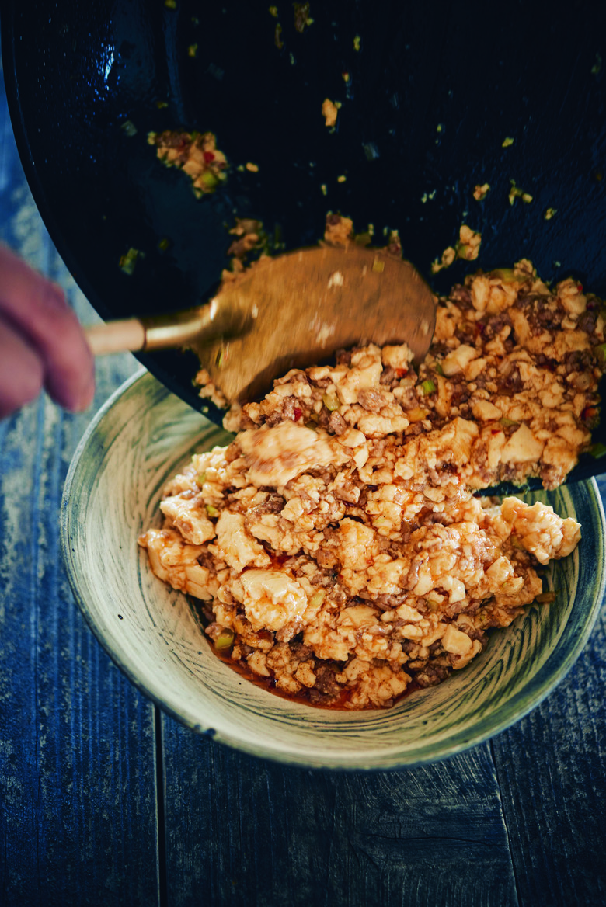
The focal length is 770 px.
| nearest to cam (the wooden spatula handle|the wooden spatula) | The wooden spatula handle |
